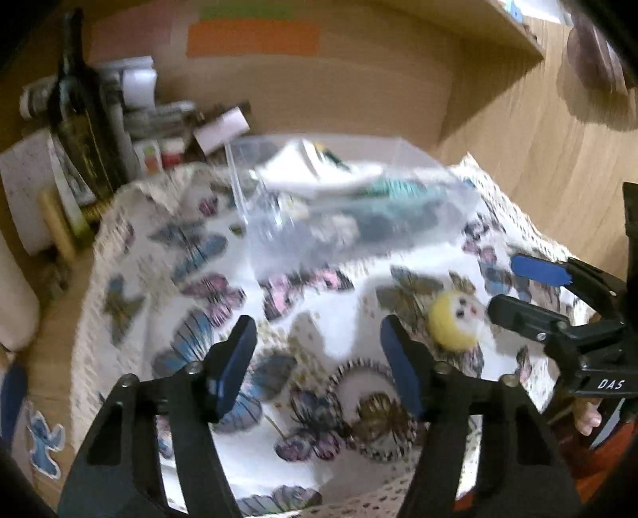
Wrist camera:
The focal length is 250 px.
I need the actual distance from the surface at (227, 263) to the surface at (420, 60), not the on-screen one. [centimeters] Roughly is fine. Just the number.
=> 50
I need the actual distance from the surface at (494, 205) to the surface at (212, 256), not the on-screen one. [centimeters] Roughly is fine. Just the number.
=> 47
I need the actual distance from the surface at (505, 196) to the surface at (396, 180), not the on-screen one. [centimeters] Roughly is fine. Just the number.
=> 30
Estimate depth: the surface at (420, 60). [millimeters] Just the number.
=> 336
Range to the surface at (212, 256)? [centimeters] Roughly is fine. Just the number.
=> 21
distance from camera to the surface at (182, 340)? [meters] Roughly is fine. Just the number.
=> 0.15
